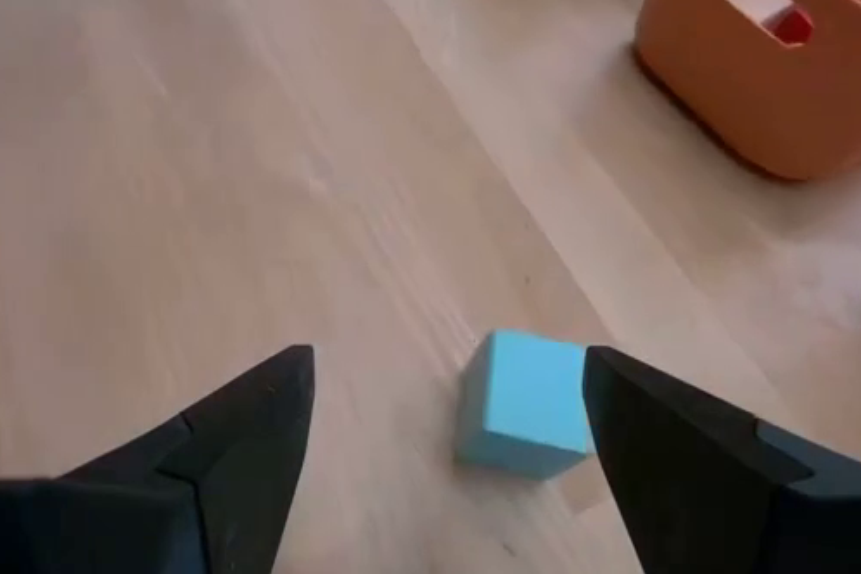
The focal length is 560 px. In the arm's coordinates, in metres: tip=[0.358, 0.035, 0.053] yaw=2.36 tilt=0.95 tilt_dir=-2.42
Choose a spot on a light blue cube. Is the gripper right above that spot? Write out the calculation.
Light blue cube: pixel (528, 401)
Spot straight below the gripper: (409, 455)
Error right in the image ≈ 0.028 m
Error up in the image ≈ 0.007 m
Image right, in the arm's axes = (cos(yaw), sin(yaw)) = (cos(2.36), sin(2.36)) = (-0.710, 0.704)
Image up, in the arm's axes = (-sin(yaw), cos(yaw)) = (-0.704, -0.710)
Move = error right · image right + error up · image up = 0.028 · (-0.710, 0.704) + 0.007 · (-0.704, -0.710) = (-0.025, 0.015) m
Target = tip + move = (0.358, 0.035) + (-0.025, 0.015) = (0.333, 0.050) m
Length of the move = √((-0.025)² + 0.015²) = 0.029 m
Lined up (within 0.02 m)? 0.029 ≥ 0.02, so no
